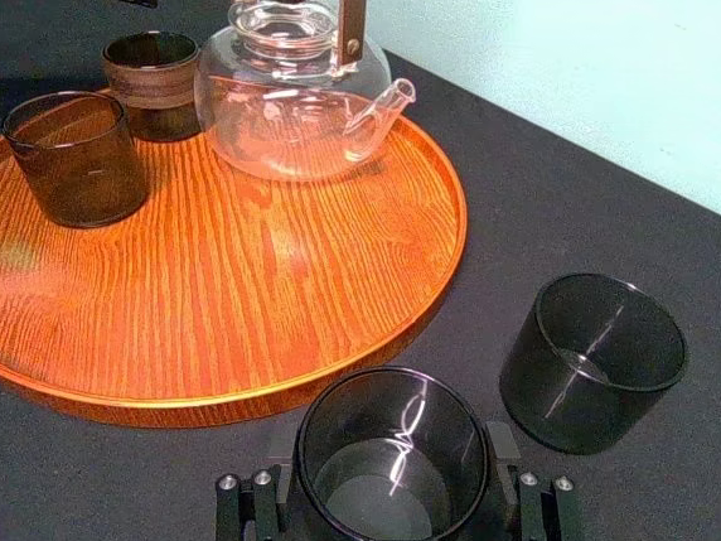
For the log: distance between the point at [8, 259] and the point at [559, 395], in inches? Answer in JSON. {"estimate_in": 12.3}
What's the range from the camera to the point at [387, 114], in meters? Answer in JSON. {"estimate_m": 0.315}
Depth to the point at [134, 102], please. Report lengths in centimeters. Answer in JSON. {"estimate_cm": 36.8}
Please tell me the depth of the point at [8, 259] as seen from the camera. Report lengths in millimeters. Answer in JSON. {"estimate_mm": 298}
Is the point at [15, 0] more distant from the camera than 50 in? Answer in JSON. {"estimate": false}
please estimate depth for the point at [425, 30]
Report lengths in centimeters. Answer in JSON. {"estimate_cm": 51.0}
